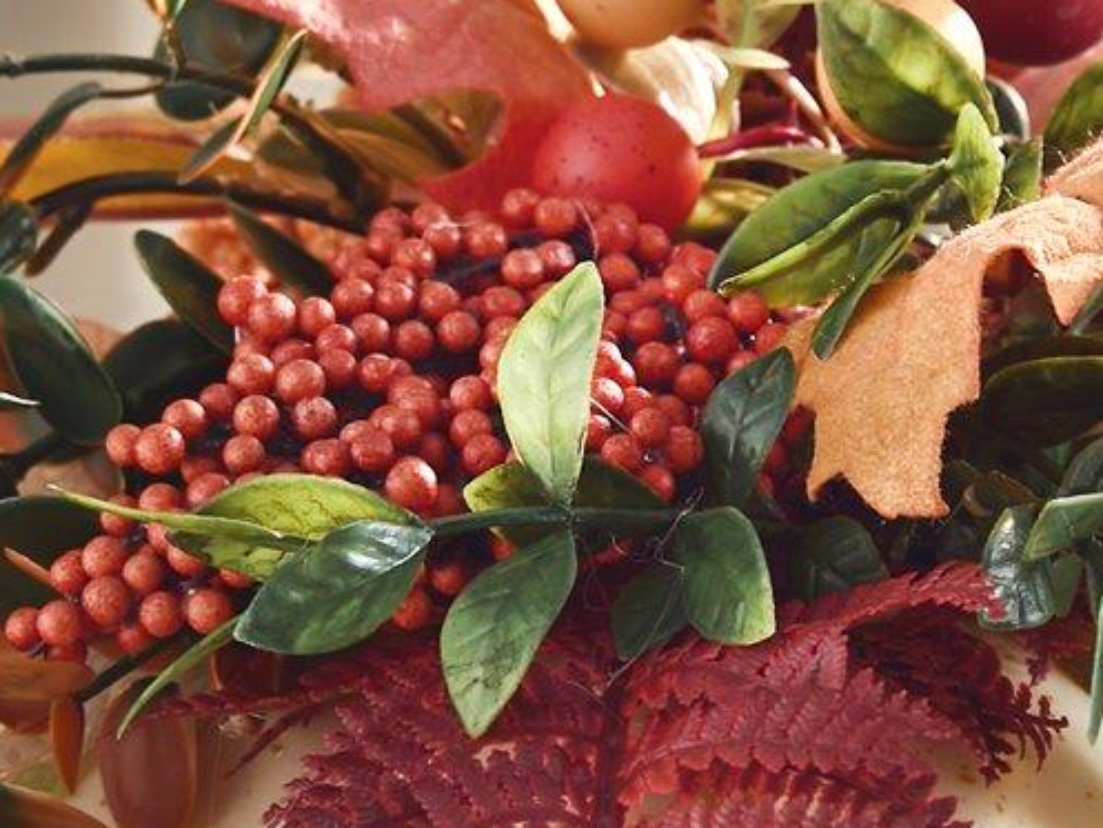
The longest side of the red berry cluster located at x=402, y=402 is approximately 95 mm.
The camera is separated from the orange autumn leaf located at x=1101, y=243 by 681 mm.
The distance from the camera to the red berry cluster located at x=402, y=402 is 706 mm.
